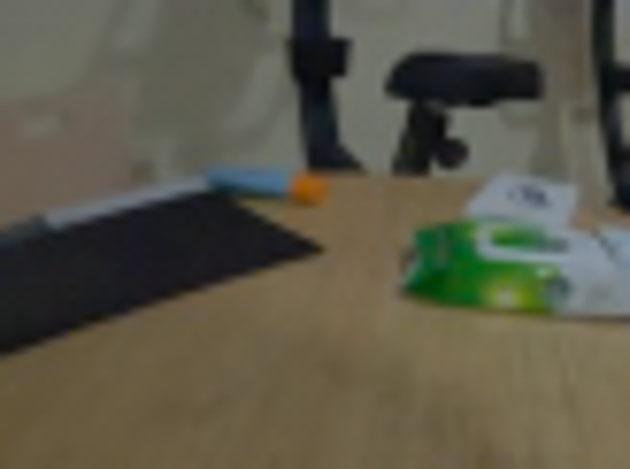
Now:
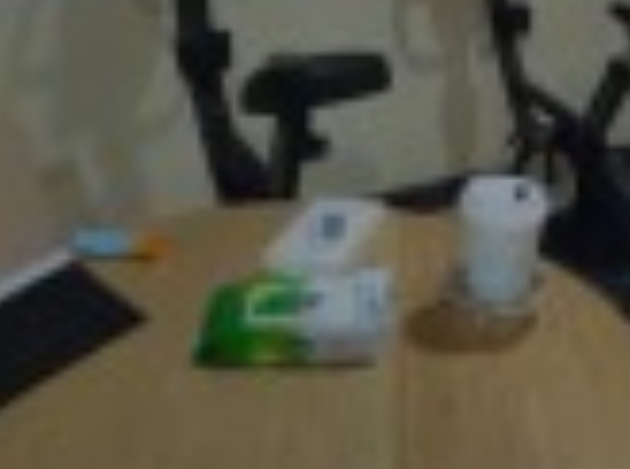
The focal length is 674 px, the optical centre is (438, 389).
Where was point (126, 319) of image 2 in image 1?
[294, 247]
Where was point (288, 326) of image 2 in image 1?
[540, 264]
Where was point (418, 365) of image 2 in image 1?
out of view
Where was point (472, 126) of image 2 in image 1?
hidden
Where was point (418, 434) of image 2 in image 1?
out of view
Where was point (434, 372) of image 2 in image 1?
out of view
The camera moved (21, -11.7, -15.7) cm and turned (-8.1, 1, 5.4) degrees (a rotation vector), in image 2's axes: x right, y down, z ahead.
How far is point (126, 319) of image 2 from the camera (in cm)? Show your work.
Match in image 1: (294, 247)
Lens distortion: too large to triangulate
Depth ≈ 72.7 cm
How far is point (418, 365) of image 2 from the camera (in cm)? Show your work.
Match in image 1: out of view, so can't triangulate
Depth ≈ 68.8 cm
